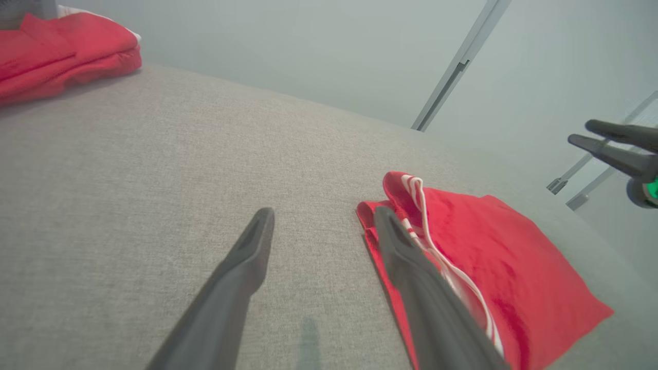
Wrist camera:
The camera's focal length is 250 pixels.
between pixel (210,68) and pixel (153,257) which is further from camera pixel (210,68)
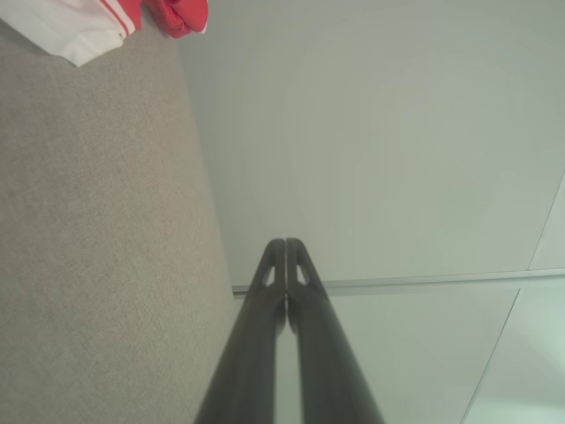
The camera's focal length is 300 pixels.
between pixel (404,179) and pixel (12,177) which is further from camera pixel (404,179)
